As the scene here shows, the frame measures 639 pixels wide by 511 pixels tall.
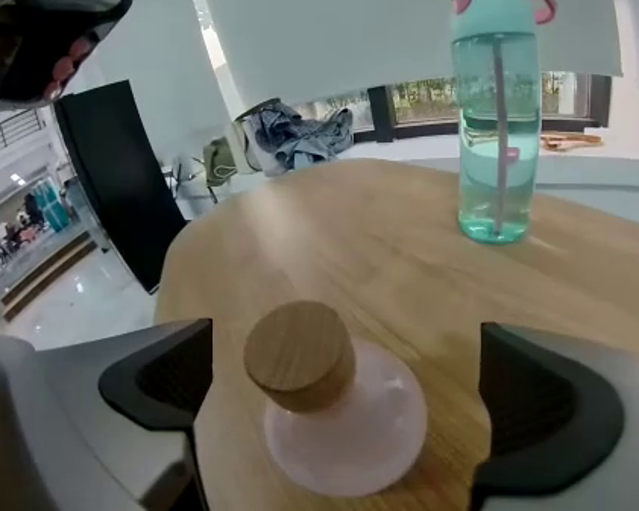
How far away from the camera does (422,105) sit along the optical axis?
2.683 feet

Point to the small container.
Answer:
(301,357)

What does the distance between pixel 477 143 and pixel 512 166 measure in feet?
0.12

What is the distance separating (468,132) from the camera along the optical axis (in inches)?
6.29

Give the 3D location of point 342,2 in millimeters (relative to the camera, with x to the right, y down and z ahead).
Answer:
(60, -895, 514)

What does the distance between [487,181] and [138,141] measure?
4.605 ft

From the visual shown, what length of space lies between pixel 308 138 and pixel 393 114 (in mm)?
408

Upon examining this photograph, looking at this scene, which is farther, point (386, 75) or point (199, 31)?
point (199, 31)

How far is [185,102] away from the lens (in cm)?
117.6

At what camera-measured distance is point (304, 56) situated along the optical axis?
28.69 inches

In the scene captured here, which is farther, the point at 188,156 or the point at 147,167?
the point at 188,156

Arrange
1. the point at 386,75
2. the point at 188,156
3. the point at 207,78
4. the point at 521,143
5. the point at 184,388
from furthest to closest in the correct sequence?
the point at 188,156 > the point at 207,78 > the point at 386,75 > the point at 521,143 > the point at 184,388

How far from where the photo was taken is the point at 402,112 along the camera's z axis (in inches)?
34.42

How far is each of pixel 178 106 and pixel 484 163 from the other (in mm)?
1800

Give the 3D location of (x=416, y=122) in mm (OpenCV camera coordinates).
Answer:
(425, -580, 837)

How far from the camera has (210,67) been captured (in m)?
0.93

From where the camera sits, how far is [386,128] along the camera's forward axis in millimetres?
832

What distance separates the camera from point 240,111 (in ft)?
3.53
